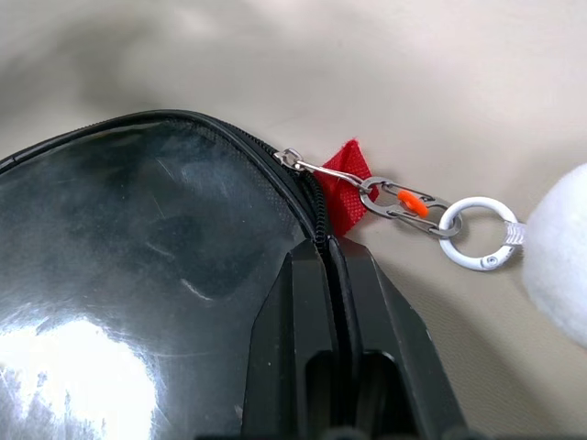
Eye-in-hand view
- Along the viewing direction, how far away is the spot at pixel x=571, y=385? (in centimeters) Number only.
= 8.9
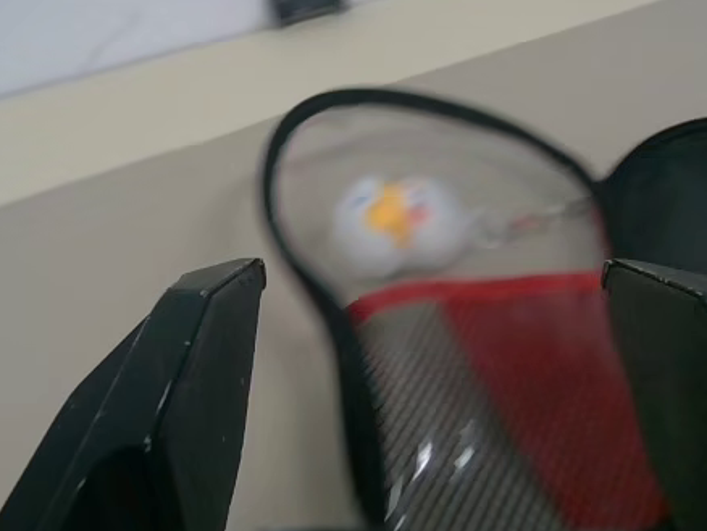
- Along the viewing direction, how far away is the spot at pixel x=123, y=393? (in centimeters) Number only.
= 6.6
